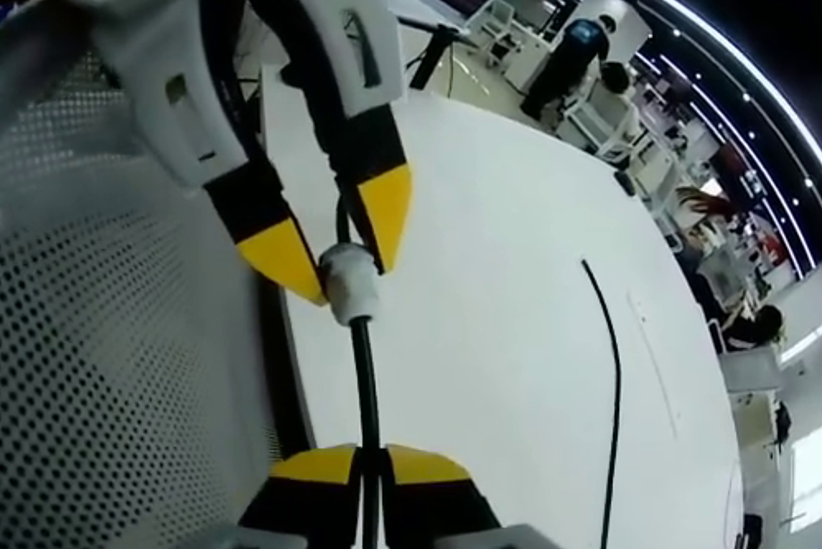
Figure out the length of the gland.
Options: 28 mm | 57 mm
28 mm
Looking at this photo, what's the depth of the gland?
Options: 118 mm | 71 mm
118 mm
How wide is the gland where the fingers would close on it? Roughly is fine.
19 mm.
